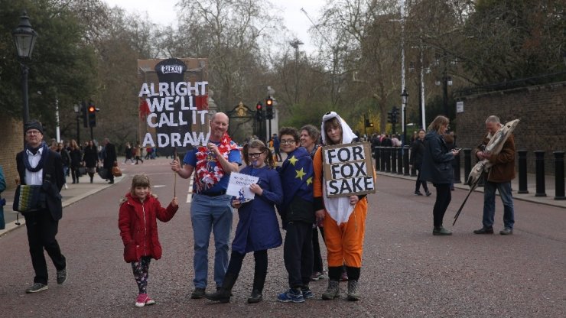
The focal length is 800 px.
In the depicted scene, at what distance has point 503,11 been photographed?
30266 mm

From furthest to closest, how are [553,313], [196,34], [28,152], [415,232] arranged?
[196,34] > [415,232] > [28,152] > [553,313]

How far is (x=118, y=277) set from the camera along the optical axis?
873 centimetres

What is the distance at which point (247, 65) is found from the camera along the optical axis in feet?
256

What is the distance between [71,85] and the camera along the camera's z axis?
1059 inches

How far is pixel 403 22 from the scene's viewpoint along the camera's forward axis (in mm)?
34375

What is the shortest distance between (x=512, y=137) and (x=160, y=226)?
6.07 metres

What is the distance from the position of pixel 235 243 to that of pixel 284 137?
41.3 inches

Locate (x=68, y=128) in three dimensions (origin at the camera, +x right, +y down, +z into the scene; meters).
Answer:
(-14.99, -2.11, 56.09)

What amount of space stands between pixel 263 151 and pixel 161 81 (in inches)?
84.6

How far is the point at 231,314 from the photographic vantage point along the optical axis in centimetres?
665

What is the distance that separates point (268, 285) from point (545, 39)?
2232 centimetres

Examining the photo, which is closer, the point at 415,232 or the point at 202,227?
the point at 202,227

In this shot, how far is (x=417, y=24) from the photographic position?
3231cm

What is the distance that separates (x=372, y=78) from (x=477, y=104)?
2316 cm

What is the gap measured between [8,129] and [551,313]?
23914 mm

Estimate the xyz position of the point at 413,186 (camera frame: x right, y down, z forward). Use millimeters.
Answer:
(3925, 817, 24156)

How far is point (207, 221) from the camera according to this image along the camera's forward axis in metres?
7.34

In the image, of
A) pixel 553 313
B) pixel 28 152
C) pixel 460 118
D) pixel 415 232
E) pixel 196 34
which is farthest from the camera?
pixel 196 34

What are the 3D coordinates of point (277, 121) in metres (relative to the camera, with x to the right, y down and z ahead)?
(-0.57, -3.73, 79.06)

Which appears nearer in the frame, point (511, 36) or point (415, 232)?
point (415, 232)

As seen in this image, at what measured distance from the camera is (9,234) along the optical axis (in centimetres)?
1391

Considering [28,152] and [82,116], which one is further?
[82,116]
